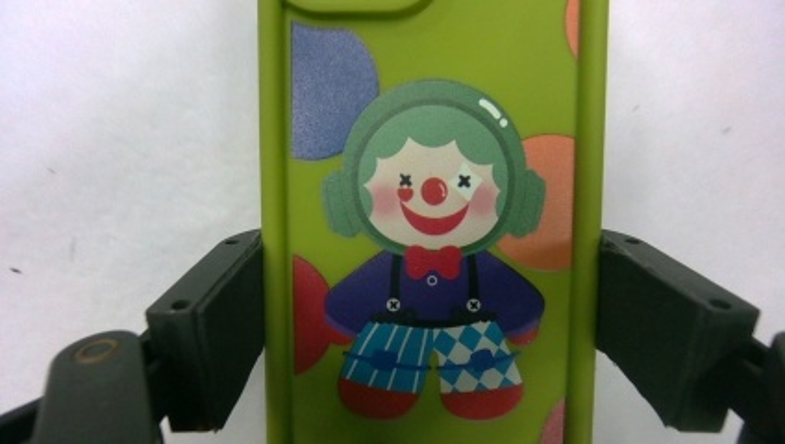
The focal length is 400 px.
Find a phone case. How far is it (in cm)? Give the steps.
Pixel: (434, 97)
Opposite edges: (263, 222), (598, 222)
Size in the image = 598 − 263 = 335 px
Physical size ≈ 6.8 cm
Depth = focal length × physical size ÷ size in the image = 400 × 6.8 ÷ 335 = 8.1 cm
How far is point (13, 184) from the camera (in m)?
0.111
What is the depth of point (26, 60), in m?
0.112
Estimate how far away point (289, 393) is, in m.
0.085
